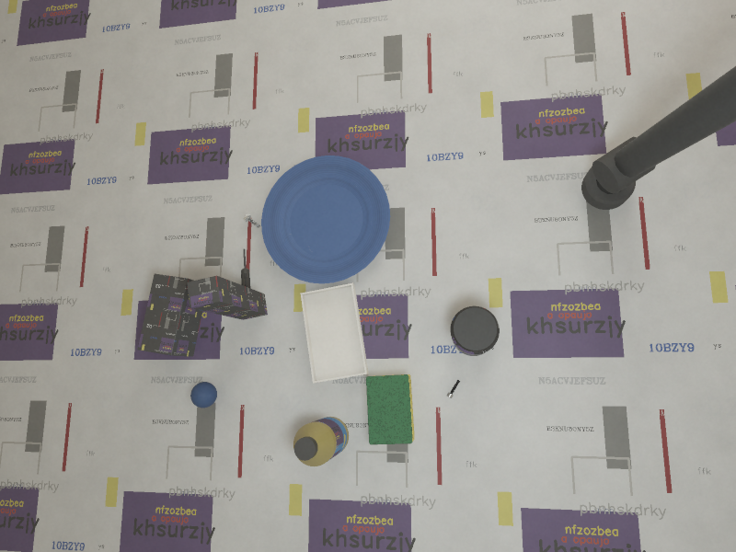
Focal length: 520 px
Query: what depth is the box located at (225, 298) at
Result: 74.3 centimetres
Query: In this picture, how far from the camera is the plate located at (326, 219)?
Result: 90.8 centimetres
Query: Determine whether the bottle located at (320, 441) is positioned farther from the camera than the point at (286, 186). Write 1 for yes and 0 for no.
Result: 0
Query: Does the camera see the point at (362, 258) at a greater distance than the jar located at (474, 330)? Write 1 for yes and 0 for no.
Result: 1
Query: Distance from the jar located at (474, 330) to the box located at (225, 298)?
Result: 35.1 centimetres
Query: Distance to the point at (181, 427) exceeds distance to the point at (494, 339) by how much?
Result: 19.1 centimetres
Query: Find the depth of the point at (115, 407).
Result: 92.0 centimetres
